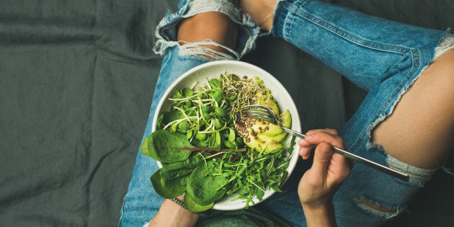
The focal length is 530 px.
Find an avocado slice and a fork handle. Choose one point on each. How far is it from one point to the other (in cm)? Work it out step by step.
Avocado slice: at (260, 143), depth ≈ 61.9 cm
Fork handle: at (359, 158), depth ≈ 52.5 cm
Offset across the image ≈ 9.4 cm
Depth offset = 61.9 - 52.5 = 9.4 cm
Total distance = √(offset across the image² + depth offset²) = √(9.4² + 9.4²) = 13.3 cm
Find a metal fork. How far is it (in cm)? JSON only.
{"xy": [275, 120], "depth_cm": 62.2}
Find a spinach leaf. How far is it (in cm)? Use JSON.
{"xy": [174, 177], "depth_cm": 62.1}
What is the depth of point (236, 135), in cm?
63.0
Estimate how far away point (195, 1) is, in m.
0.782
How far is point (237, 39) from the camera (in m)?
0.813
